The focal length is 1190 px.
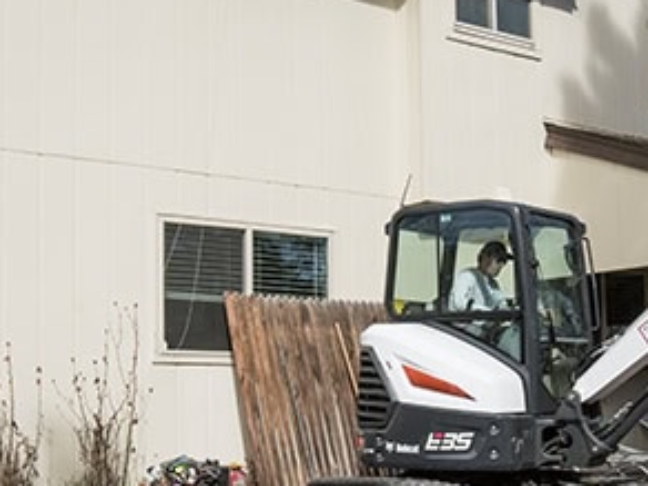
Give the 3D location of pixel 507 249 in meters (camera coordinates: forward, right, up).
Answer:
(8.08, 1.24, -0.05)

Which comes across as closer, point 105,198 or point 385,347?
point 385,347

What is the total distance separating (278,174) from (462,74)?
2.54 m

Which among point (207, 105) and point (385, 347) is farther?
point (207, 105)

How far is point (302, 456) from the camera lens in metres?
11.2

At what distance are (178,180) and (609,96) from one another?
6057 millimetres

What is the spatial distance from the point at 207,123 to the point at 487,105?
3.40 m

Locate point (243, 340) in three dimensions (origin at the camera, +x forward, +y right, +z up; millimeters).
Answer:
(11193, -759, -922)

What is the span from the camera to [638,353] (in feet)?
24.5

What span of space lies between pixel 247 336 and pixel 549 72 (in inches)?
205

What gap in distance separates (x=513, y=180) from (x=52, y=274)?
5.45m

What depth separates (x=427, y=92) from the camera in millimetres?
12729

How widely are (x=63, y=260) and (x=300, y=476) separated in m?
2.96

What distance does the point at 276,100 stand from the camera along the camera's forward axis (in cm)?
1202

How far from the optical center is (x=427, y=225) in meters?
8.63

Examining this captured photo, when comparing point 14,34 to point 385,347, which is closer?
point 385,347

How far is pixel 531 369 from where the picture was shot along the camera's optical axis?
25.8 feet

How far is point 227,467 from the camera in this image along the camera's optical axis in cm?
1094

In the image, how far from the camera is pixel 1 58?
34.2ft

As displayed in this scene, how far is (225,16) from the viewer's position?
465 inches

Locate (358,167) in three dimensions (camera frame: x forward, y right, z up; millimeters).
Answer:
(12511, 362, 776)
